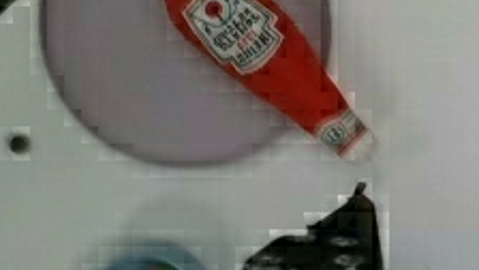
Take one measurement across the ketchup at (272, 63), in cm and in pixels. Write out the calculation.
Real size ≈ 6.0 cm
Endpoints: (250, 90), (298, 32)
Size in pixels = √((298 - 250)² + (90 - 32)²) = 75 px
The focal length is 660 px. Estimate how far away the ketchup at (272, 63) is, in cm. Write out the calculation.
Depth = focal length × real size / size in pixels = 660 × 6.0 / 75 = 52.8 cm
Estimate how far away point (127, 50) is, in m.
0.545
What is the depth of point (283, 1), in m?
0.553
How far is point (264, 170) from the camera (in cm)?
57.3
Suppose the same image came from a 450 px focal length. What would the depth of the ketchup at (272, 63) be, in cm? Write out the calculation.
Depth = focal length × real size / size in pixels = 450 × 6.0 / 75 = 36.0 cm
